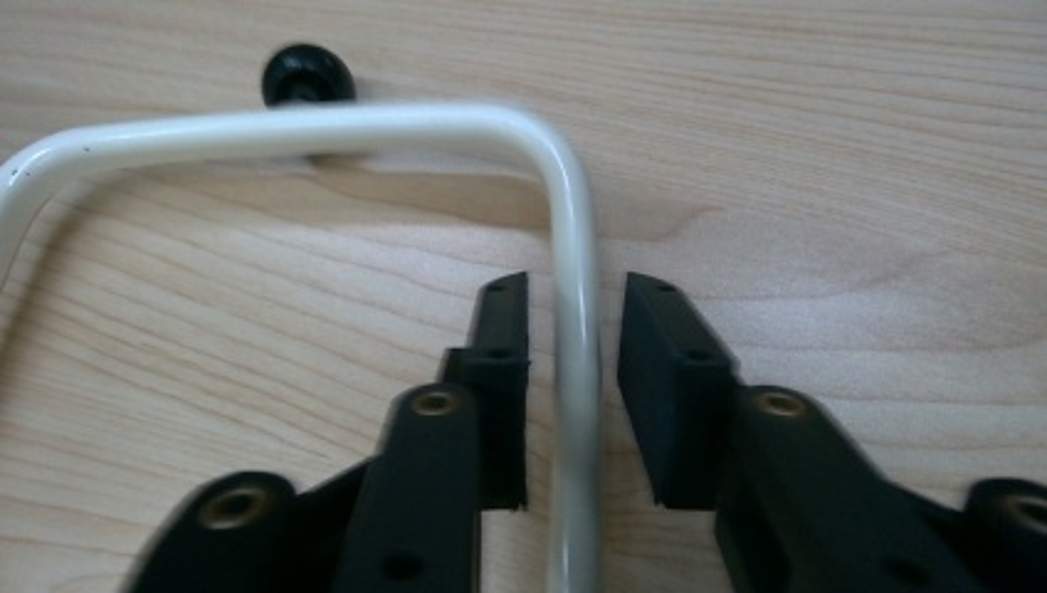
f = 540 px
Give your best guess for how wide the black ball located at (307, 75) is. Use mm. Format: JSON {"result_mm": 14}
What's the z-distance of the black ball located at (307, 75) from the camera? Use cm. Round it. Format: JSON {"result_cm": 13}
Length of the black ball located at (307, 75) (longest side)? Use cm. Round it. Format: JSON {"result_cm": 2}
